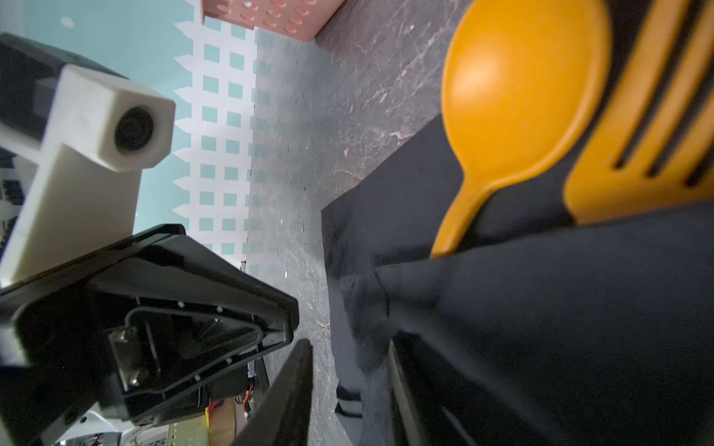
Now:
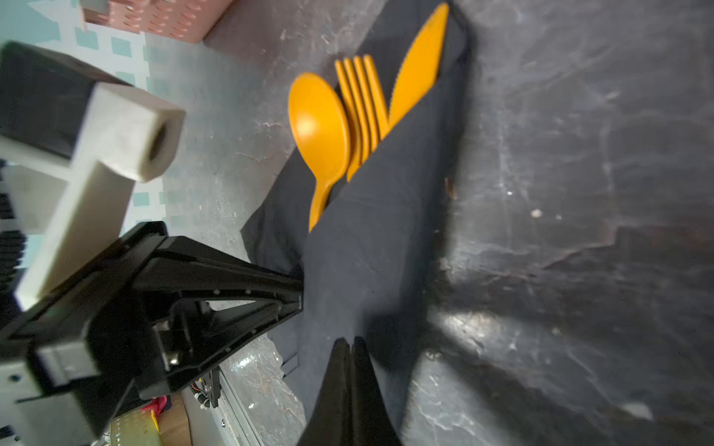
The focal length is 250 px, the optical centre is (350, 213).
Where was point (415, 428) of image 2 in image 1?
out of view
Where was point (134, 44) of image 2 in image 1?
[246, 58]
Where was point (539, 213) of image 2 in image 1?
out of view
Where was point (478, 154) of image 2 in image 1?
out of view
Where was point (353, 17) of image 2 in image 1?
out of view
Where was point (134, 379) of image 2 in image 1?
moved
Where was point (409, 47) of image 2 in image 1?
out of view
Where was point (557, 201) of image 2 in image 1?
out of view
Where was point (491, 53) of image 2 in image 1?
out of view
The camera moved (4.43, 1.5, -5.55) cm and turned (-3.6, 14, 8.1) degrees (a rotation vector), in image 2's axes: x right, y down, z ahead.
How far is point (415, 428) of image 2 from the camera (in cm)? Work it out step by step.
In image 1: out of view, so can't triangulate
Depth ≈ 10.7 cm
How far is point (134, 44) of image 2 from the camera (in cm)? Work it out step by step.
In image 1: (246, 58)
Lens distortion: small, but non-square pixels can throw off triangulation
Depth ≈ 53.4 cm
